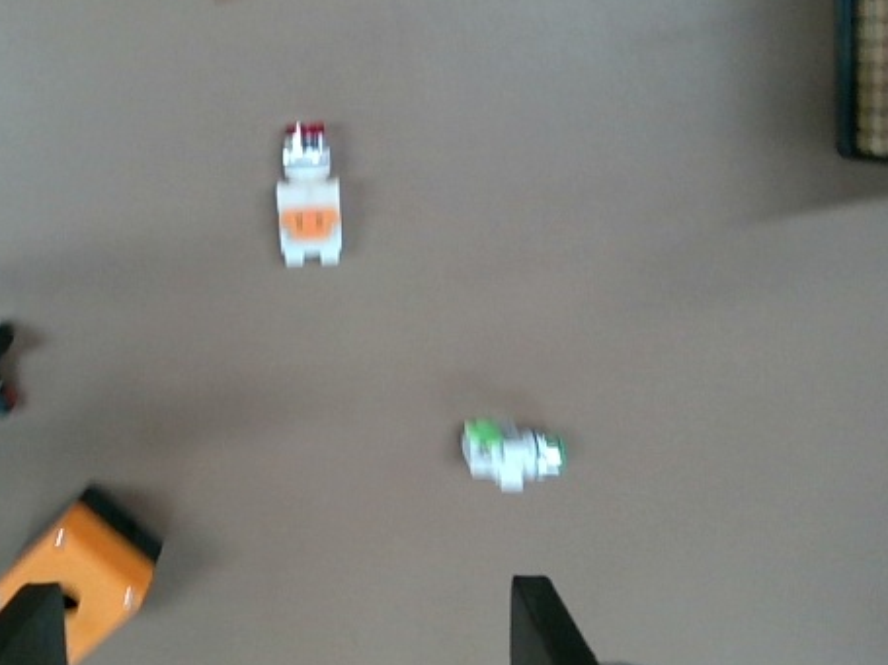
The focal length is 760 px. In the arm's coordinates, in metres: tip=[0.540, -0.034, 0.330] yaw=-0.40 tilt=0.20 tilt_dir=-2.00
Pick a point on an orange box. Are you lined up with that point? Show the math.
Orange box: pixel (96, 554)
Where the gripper would land: (325, 264)
Offset right in the picture ≈ -0.148 m
Offset up in the picture ≈ -0.177 m
Picture right, in the arm's axes = (cos(yaw), sin(yaw)) = (cos(-0.40), sin(-0.40)) = (0.921, -0.389)
Picture up, in the arm's axes = (-sin(yaw), cos(yaw)) = (0.389, 0.921)
Move = offset right × picture right + offset up × picture up = -0.148 × (0.921, -0.389) + (-0.177) × (0.389, 0.921) = (-0.205, -0.105) m
Target = tip + move = (0.540, -0.034) + (-0.205, -0.105) = (0.335, -0.139) m
Distance to move = √((-0.205)² + (-0.105)²) = 0.230 m
Lined up (within 0.02 m)? 0.230 ≥ 0.02, so no
